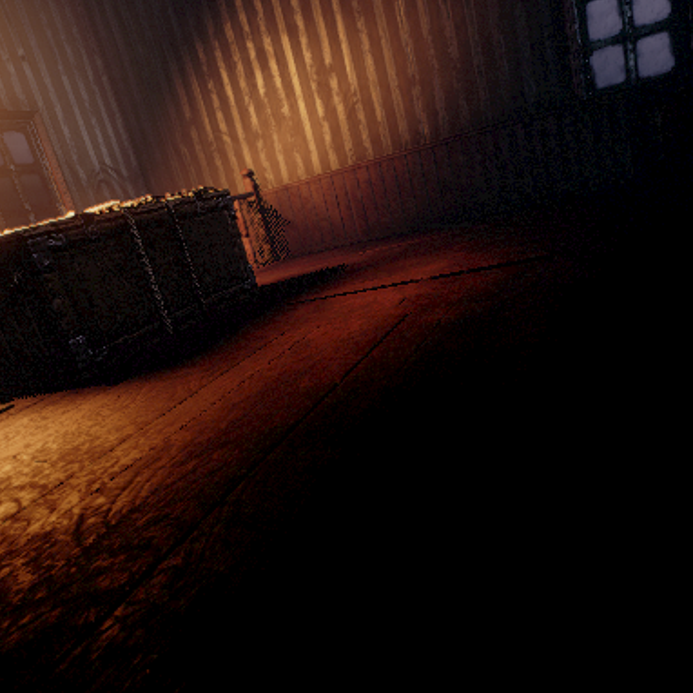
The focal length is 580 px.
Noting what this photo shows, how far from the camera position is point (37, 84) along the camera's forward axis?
21.9 ft

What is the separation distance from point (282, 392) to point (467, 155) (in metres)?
4.86

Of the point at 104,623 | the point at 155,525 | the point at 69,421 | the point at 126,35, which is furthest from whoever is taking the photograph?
the point at 126,35

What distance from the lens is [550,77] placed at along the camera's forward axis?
5792 millimetres

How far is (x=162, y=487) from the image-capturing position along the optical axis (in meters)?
1.64

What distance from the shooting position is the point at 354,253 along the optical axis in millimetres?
6061

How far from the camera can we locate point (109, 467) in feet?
6.24

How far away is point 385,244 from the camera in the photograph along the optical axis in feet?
20.1

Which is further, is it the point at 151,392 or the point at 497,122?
the point at 497,122

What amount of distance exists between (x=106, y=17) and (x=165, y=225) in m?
4.86

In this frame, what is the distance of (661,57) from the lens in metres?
14.6

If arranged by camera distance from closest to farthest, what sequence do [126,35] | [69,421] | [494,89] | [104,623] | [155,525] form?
[104,623]
[155,525]
[69,421]
[494,89]
[126,35]

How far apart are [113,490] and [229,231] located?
11.3 feet

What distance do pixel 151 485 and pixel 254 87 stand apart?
6322mm

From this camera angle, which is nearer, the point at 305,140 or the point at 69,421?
the point at 69,421

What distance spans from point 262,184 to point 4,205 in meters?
3.00

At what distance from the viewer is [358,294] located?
375cm

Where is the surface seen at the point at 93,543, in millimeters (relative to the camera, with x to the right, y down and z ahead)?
(-635, 497, 1420)

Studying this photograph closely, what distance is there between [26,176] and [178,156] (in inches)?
72.3

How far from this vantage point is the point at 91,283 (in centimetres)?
353

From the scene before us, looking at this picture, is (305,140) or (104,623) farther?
(305,140)

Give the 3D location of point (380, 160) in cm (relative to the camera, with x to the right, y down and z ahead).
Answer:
(37, -207, 665)

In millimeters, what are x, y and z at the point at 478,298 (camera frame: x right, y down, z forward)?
(639, -226, 2853)
